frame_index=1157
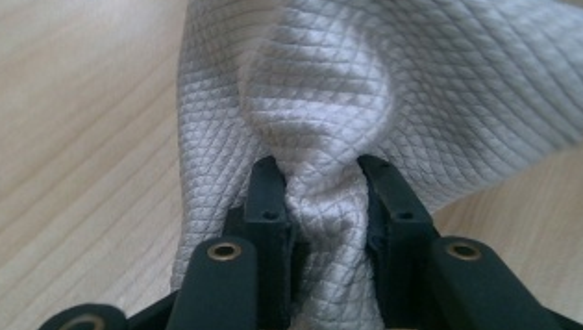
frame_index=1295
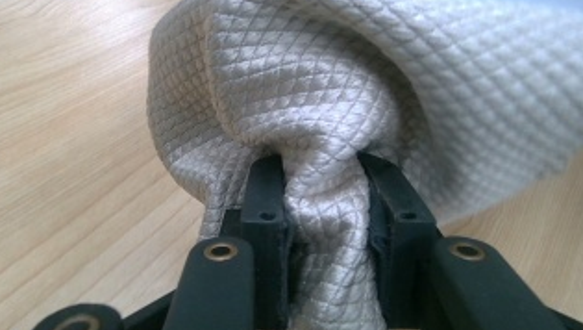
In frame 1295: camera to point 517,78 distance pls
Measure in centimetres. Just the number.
7.9
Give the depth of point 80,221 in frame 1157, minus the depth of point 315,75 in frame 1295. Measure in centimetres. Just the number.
5.5
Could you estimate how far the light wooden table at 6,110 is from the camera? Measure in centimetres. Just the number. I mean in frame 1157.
16.5
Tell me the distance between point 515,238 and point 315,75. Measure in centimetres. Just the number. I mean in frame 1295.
16.3
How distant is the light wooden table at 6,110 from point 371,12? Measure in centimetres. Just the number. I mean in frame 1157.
15.9
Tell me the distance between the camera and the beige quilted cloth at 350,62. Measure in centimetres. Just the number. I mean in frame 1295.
9.0
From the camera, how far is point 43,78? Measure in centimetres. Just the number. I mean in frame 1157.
17.5
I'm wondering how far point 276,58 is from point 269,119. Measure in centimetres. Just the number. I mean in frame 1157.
1.4
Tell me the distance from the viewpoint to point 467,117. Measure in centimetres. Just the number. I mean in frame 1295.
8.8
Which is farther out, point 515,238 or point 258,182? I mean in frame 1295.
point 515,238
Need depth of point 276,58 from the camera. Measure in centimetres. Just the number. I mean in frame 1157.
8.9
